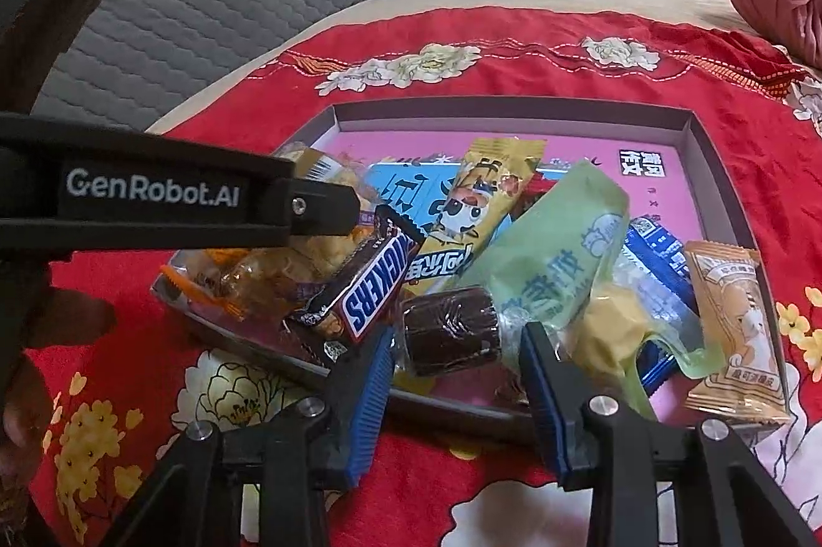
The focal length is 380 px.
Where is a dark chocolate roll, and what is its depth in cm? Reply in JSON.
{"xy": [452, 329], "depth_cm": 10.8}
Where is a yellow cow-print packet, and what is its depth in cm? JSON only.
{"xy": [471, 198], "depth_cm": 15.7}
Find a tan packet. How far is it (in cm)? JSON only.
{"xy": [736, 329], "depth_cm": 9.8}
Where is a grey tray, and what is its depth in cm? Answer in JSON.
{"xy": [711, 148], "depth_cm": 19.7}
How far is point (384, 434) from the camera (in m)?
0.131
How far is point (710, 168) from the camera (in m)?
0.194
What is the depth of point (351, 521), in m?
0.107
